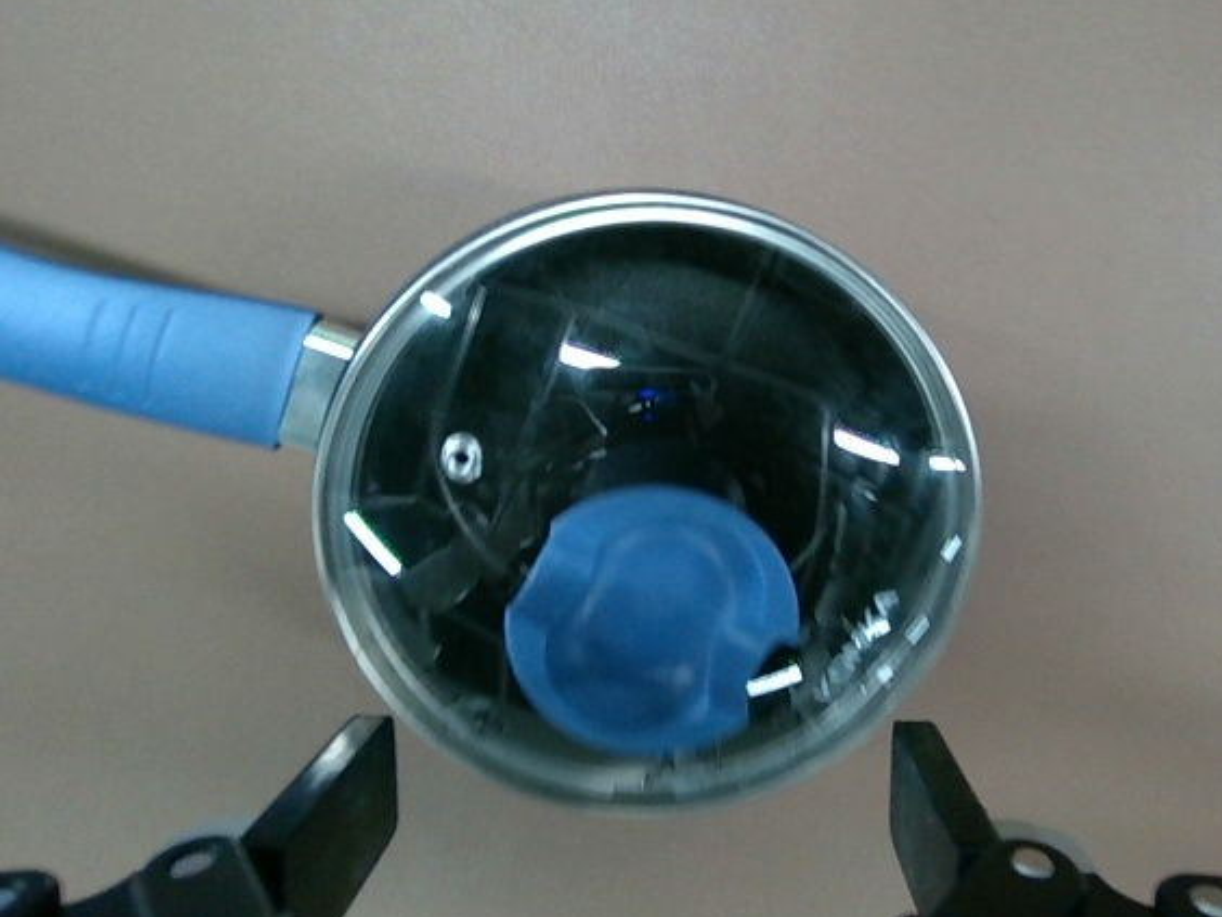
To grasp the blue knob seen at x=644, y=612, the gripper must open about 5.3 centimeters.
